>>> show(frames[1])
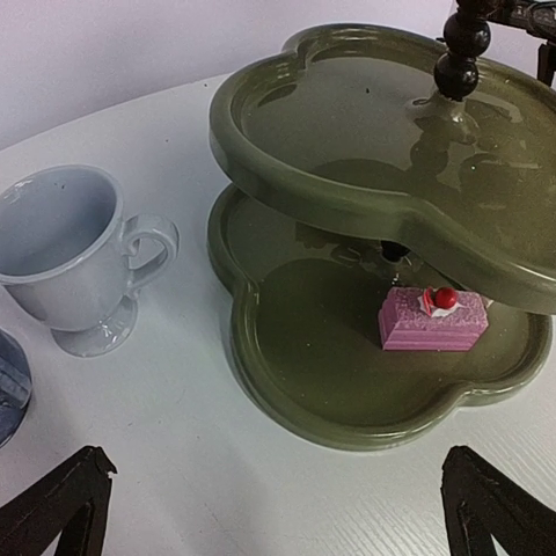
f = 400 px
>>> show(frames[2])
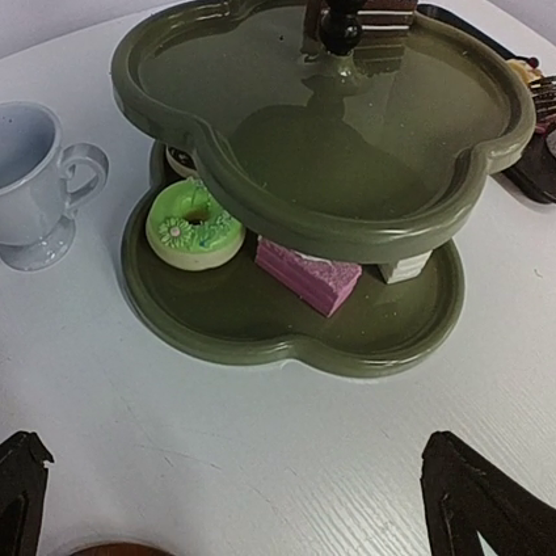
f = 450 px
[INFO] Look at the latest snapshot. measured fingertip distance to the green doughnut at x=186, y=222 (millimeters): 208
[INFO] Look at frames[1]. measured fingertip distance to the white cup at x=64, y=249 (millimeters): 204
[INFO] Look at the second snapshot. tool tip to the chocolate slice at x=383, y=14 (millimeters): 266
